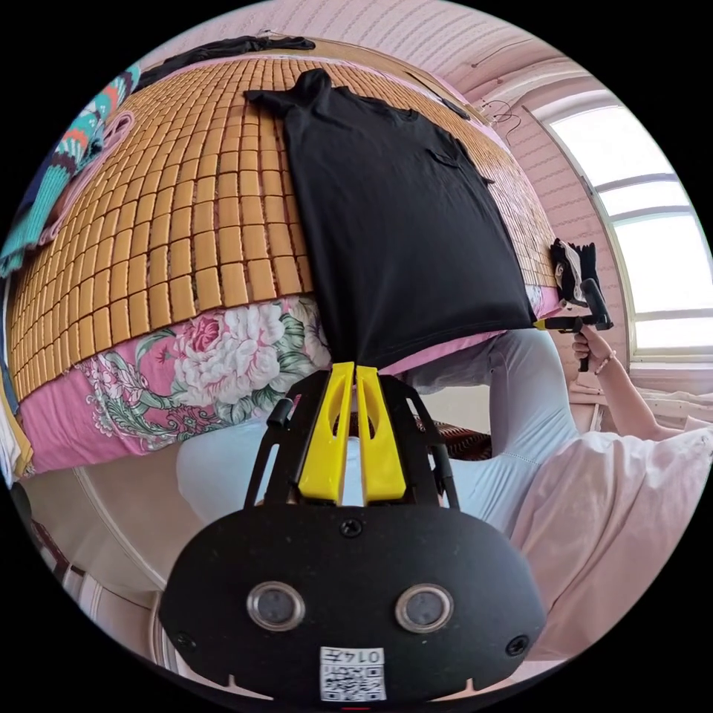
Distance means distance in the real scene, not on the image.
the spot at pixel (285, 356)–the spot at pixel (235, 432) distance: 9.5 cm
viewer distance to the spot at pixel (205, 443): 16.7 cm
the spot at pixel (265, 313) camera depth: 17.5 cm
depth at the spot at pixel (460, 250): 28.5 cm
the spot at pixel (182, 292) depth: 13.6 cm
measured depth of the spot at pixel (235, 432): 18.1 cm
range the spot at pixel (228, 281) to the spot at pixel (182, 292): 4.4 cm
